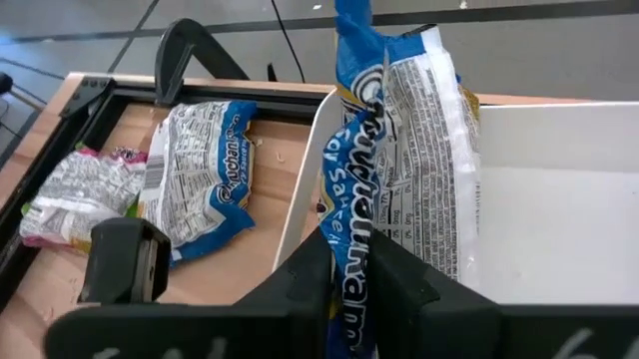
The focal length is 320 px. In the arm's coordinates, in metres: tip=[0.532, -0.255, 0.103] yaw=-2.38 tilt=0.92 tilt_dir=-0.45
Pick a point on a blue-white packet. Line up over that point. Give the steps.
Blue-white packet: pixel (399, 160)
Spot straight below the gripper: (347, 236)
Error right in the picture ≈ 0.021 m
Error up in the picture ≈ 0.020 m
Picture right, in the arm's axes = (cos(yaw), sin(yaw)) = (cos(-2.38), sin(-2.38)) = (-0.724, -0.690)
Picture up, in the arm's axes = (-sin(yaw), cos(yaw)) = (0.690, -0.724)
Move = error right × picture right + error up × picture up = 0.021 × (-0.724, -0.690) + 0.020 × (0.690, -0.724) = (-0.001, -0.029) m
Goal = tip + move = (0.532, -0.255) + (-0.001, -0.029) = (0.531, -0.284) m
Length of the move = √((-0.001)² + (-0.029)²) = 0.029 m
Already lined up (within 0.02 m)? 0.029 ≥ 0.02, so no
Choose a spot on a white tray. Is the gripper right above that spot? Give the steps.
White tray: pixel (558, 219)
Spot straight below the gripper: (347, 236)
Error right in the picture ≈ 0.087 m
Error up in the picture ≈ 0.029 m
Picture right, in the arm's axes = (cos(yaw), sin(yaw)) = (cos(-2.38), sin(-2.38)) = (-0.724, -0.690)
Picture up, in the arm's axes = (-sin(yaw), cos(yaw)) = (0.690, -0.724)
Move = error right × picture right + error up × picture up = 0.087 × (-0.724, -0.690) + 0.029 × (0.690, -0.724) = (-0.043, -0.081) m
Goal = tip + move = (0.532, -0.255) + (-0.043, -0.081) = (0.489, -0.336) m
Length of the move = √((-0.043)² + (-0.081)²) = 0.092 m
Lined up (within 0.02 m)? 0.092 ≥ 0.02, so no
